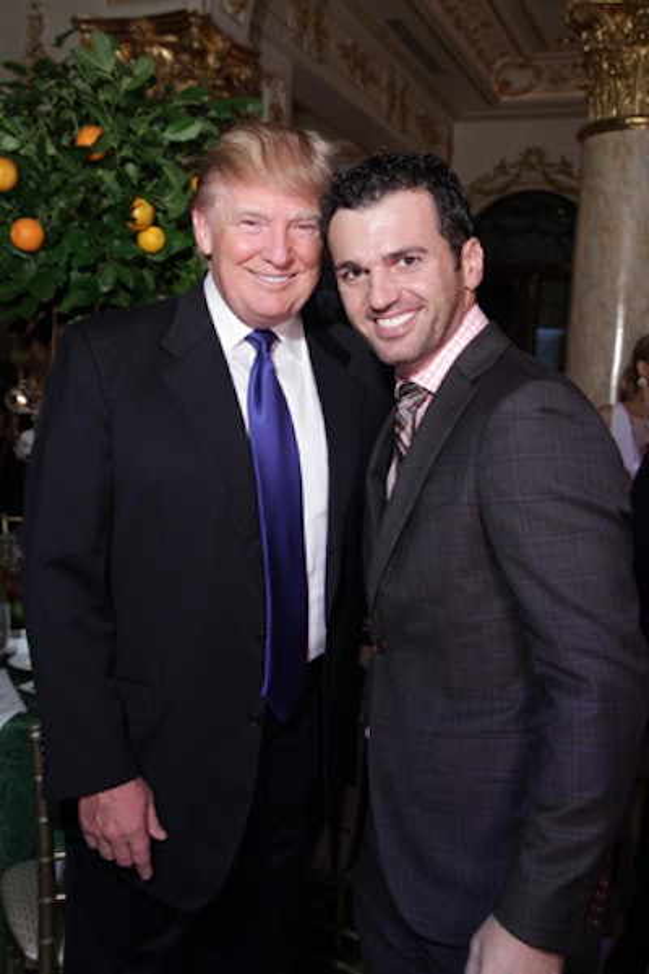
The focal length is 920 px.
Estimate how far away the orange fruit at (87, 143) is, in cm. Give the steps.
Edges: (92, 125), (92, 161)
Actual size: about 7.0 cm
Apparent size = 161 - 125 = 36 px
Distance from the camera = focal length * actual size / apparent size = 920 * 7.0 / 36 = 178.9 cm
